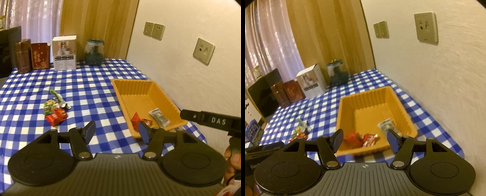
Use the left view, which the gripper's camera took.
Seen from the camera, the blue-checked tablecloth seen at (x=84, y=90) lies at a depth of 47.7 centimetres.
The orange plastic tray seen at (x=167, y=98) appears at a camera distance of 41.4 centimetres.
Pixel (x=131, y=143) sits 30.8 centimetres from the camera.
